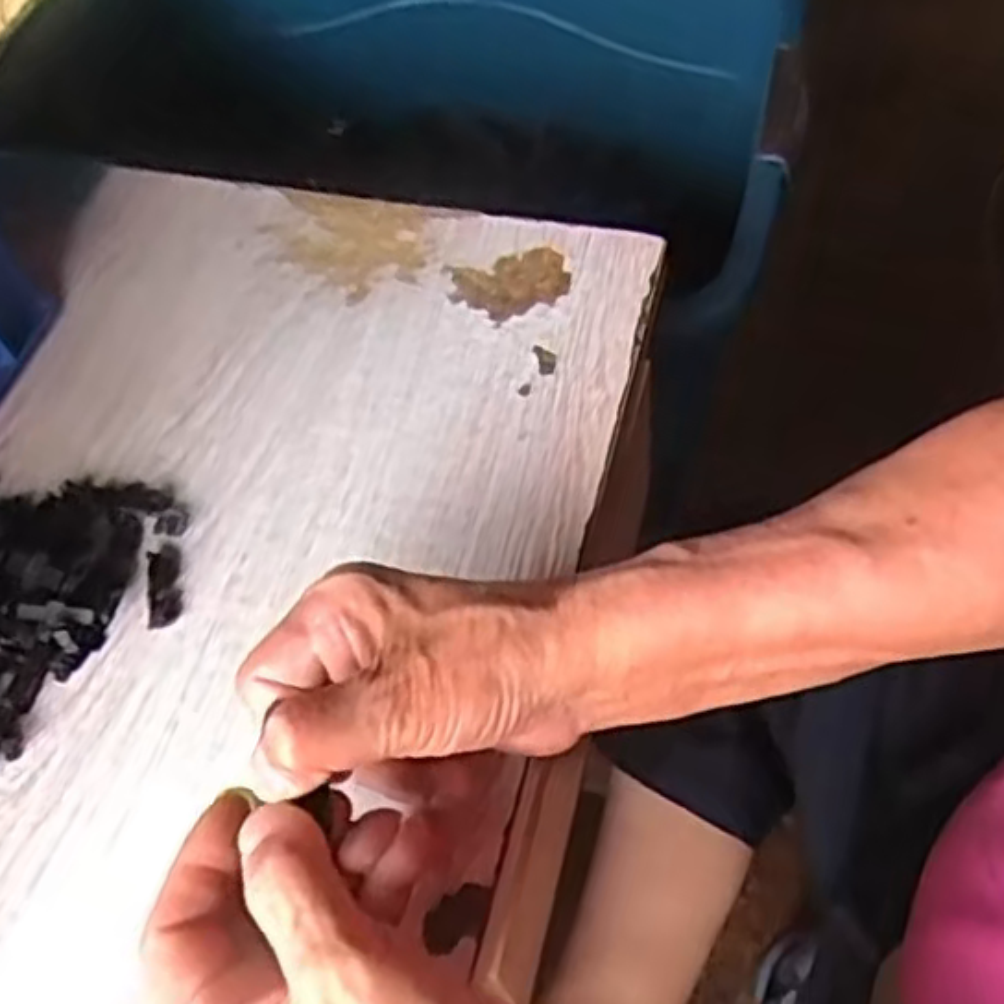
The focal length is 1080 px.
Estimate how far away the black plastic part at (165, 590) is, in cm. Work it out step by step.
Edge pixels: (164, 542), (166, 626)
Actual size: about 3.5 cm
Apparent size = sqrt((166 - 164)^2 + (626 - 542)^2) = 84 px
Distance from the camera = focal length * actual size / apparent size = 1080 * 3.5 / 84 = 45.0 cm
